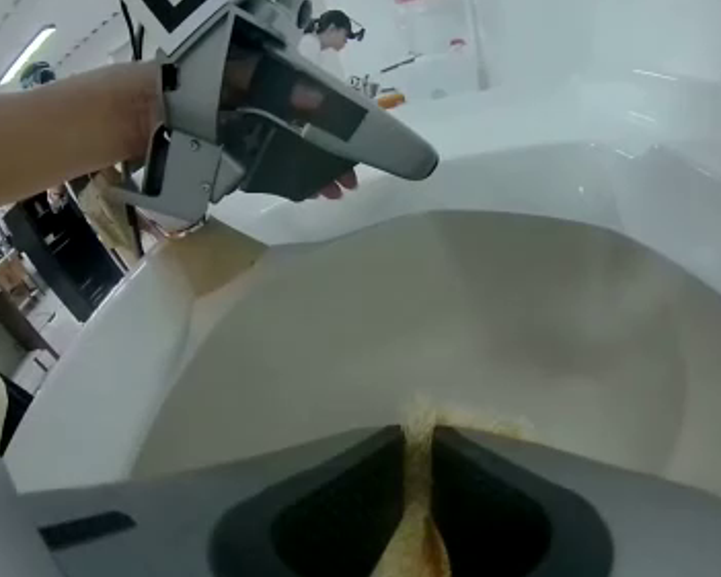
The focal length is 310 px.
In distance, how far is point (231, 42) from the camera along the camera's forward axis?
0.114 m

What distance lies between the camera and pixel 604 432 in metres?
0.149

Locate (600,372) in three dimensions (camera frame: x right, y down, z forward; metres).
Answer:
(0.154, 0.059, 0.163)

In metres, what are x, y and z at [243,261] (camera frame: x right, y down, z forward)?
(-0.069, -0.015, 0.183)

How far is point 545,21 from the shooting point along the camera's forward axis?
0.402 meters

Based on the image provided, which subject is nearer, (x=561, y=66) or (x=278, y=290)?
(x=278, y=290)

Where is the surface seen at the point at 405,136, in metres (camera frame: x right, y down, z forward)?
(0.022, -0.081, 0.154)

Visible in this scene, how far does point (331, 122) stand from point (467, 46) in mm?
1136

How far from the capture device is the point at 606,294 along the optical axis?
6.32 inches

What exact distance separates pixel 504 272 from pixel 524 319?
3.6 centimetres

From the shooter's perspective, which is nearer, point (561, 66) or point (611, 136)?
point (611, 136)

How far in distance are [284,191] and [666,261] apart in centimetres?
24.8

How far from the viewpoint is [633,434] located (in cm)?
13.8

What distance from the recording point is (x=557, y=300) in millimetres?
180

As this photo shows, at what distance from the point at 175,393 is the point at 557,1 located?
0.709 meters

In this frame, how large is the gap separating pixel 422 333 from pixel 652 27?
1.365ft

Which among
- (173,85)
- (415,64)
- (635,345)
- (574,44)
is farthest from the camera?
(415,64)

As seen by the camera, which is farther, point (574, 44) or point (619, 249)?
point (574, 44)

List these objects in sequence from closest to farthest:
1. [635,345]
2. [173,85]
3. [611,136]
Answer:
[173,85] → [635,345] → [611,136]

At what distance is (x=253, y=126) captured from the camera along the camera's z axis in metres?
0.186

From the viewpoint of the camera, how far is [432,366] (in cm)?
19.7

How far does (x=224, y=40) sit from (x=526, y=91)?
17.09 inches

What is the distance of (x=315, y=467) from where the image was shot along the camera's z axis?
0.267 feet
